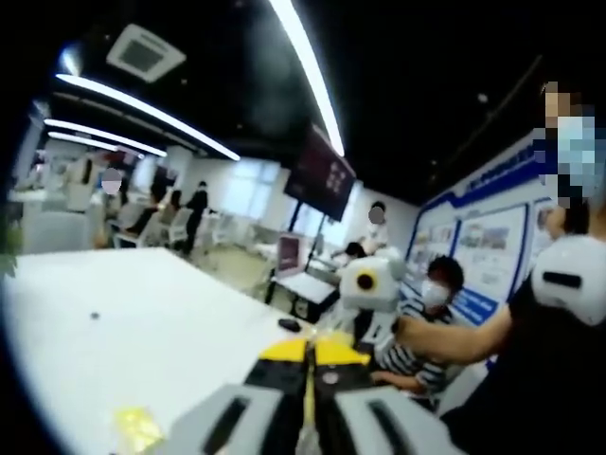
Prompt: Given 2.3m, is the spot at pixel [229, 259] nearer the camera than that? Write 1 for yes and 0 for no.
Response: 0

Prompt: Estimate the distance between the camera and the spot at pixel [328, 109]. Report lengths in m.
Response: 1.92m

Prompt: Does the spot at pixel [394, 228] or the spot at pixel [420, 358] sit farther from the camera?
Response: The spot at pixel [394, 228]

